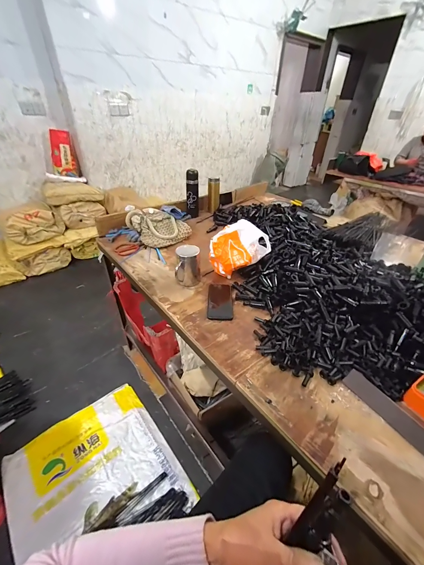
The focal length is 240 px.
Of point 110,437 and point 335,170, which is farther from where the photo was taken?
point 335,170

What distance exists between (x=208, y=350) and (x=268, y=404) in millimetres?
183

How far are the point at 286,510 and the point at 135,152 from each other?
8.736 feet

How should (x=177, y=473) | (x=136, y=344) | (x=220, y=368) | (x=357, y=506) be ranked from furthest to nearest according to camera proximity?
(x=136, y=344)
(x=177, y=473)
(x=220, y=368)
(x=357, y=506)

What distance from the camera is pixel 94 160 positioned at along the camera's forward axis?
7.058 feet

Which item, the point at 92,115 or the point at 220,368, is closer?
the point at 220,368

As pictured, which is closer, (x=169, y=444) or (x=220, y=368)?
(x=220, y=368)

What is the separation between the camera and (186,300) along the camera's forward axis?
75.0 cm

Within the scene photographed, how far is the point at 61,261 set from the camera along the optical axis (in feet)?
6.65

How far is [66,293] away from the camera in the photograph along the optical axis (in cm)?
183.5

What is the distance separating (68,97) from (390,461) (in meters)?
2.65

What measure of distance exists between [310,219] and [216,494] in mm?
1128

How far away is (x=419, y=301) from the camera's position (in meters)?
0.63

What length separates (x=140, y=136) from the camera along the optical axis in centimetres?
224.4

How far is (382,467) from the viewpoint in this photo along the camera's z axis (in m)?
0.42

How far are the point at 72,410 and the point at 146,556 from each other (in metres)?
1.10

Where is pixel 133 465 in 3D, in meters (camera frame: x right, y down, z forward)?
(-0.327, 0.759, 1.004)

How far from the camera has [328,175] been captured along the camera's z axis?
2237mm

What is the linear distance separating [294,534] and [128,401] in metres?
1.10

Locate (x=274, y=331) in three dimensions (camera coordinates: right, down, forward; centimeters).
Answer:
(16.4, 12.9, 63.6)

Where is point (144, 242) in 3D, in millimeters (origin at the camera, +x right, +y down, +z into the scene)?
(-276, -163, 994)

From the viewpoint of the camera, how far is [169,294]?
30.66 inches

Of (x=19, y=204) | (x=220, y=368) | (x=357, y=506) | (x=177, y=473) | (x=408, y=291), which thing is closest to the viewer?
(x=357, y=506)
